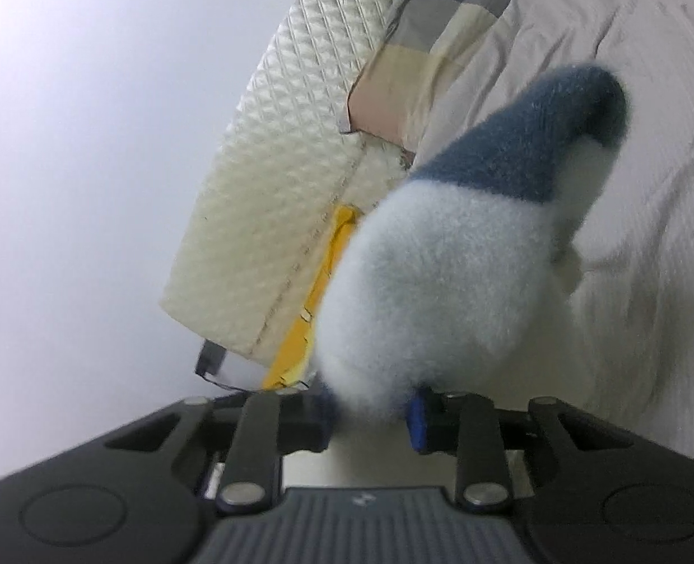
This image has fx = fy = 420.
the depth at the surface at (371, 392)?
11.4 centimetres.
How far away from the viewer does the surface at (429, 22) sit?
83.9 centimetres.
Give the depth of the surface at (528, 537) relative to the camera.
4.7 centimetres.
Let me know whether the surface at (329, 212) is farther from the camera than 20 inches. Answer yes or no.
Yes.
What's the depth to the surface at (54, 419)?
148.6 centimetres.
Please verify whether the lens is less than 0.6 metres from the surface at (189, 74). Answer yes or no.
No.
